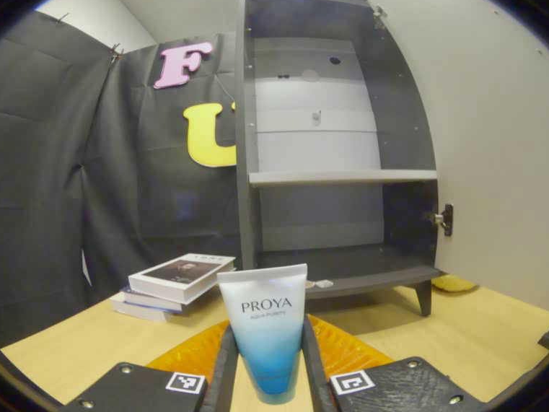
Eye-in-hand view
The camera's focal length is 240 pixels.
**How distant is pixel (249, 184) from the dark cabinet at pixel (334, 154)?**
39.2 centimeters.

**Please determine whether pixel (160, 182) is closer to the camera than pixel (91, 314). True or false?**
False.

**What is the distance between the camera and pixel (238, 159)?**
37.1 centimeters.

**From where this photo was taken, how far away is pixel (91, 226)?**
83.5 centimeters.

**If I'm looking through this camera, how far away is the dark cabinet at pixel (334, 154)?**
67.0 centimeters.

